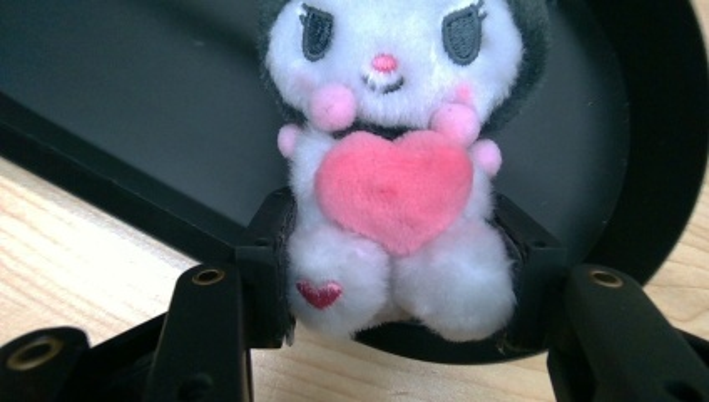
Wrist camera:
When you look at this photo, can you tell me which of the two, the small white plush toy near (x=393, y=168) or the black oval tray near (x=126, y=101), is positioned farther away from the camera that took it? black oval tray
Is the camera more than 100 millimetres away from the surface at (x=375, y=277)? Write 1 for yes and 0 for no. 0
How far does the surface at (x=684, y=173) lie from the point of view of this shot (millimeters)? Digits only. 114
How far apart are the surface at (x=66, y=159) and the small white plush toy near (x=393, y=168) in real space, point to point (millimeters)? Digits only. 113
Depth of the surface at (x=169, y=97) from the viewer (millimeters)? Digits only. 126
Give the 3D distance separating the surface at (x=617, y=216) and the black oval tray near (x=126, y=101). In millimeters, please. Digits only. 179
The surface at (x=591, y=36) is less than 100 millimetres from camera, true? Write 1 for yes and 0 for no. 0
